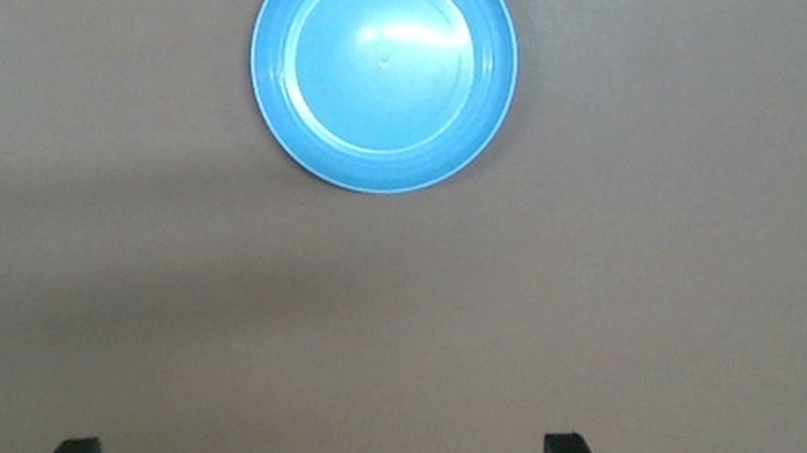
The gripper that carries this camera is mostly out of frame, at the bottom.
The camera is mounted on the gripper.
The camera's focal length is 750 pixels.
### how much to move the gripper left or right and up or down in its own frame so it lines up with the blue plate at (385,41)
2.3 cm to the right and 11.3 cm up

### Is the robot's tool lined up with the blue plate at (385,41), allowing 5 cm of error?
no

